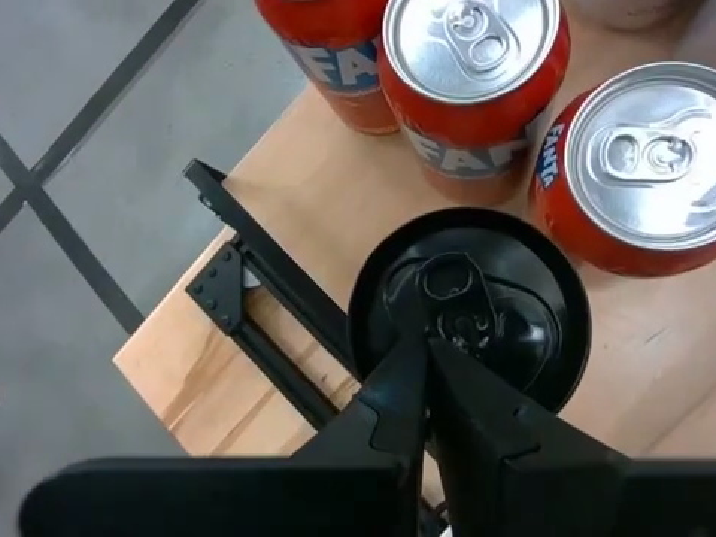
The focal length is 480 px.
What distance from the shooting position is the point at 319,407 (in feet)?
1.337

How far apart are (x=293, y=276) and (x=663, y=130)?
0.197 m

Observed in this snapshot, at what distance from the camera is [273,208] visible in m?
0.292

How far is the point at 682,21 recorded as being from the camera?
9.44 inches

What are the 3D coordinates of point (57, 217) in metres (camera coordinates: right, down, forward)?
(-0.957, -0.164, 1.580)

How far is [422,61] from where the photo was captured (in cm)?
14.8

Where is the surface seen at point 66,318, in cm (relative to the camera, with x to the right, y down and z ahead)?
(-90.7, 15.6, 153.9)

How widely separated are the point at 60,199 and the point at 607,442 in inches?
67.30

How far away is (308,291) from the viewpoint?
27.7 centimetres

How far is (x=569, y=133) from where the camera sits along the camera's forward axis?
0.446ft

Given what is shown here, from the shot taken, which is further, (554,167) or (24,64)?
(24,64)

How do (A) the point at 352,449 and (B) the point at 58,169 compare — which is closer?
(A) the point at 352,449

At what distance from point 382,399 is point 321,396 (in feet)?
1.159

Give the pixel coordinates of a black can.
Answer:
(472,305)

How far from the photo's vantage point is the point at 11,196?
1636 millimetres

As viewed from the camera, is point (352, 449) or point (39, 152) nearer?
point (352, 449)

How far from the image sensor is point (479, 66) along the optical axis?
143 mm

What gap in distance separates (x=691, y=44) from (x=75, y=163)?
5.703 feet
